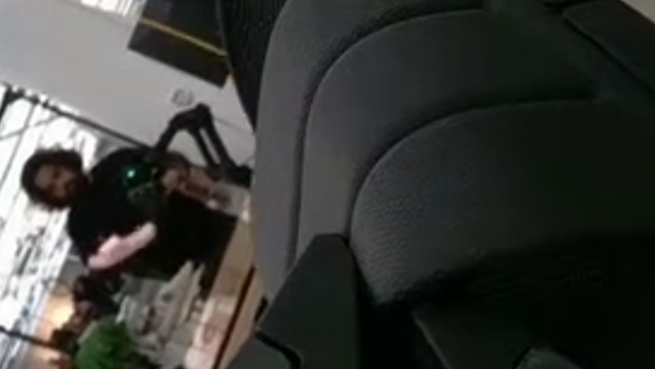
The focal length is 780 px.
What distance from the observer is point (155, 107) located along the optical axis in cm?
332.3

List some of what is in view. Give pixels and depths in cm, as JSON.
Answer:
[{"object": "matte black slide", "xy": [490, 148], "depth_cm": 9.5}]

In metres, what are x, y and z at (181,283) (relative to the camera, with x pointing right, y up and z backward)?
(-0.537, -0.358, -2.871)

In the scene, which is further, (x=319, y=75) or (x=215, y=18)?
(x=215, y=18)

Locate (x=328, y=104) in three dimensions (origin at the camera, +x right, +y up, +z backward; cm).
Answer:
(0.0, 1.2, -11.4)

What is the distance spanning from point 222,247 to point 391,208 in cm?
289.3

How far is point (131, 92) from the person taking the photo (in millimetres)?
3321

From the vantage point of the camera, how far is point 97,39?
10.924ft

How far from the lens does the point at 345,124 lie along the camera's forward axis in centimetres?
10.8

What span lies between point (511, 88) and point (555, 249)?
0.081 ft

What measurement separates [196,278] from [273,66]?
2792 mm

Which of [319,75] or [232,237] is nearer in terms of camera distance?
[319,75]

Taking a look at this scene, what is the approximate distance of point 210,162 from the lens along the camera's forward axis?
300.7cm

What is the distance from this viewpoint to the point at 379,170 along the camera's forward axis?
0.325 ft

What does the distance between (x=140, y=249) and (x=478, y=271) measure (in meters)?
2.899

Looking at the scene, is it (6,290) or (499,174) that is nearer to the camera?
(499,174)

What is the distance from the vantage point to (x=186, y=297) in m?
2.832

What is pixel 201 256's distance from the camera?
9.606 feet
